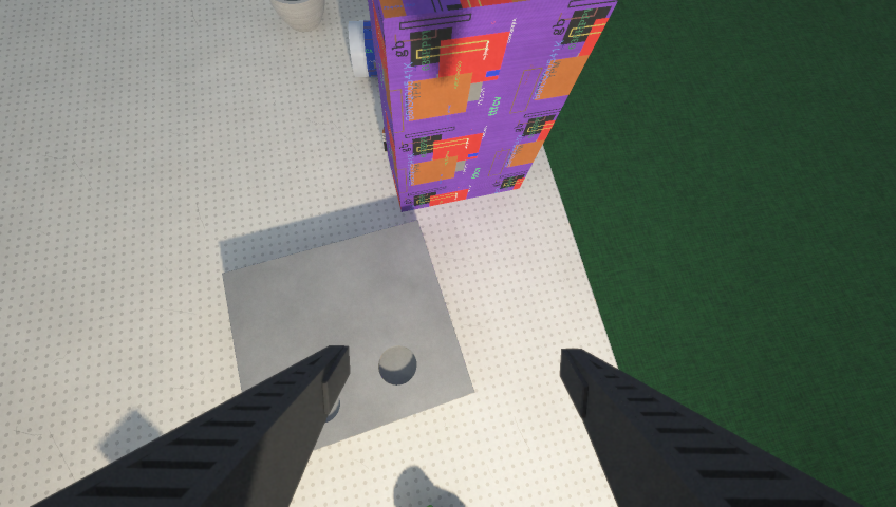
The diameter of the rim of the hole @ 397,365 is 3.1 cm.
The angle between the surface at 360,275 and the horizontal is 0°.
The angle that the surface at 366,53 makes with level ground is 53°.
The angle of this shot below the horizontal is 71°.
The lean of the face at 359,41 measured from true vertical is 60°.
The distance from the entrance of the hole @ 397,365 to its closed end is 1.1 cm.
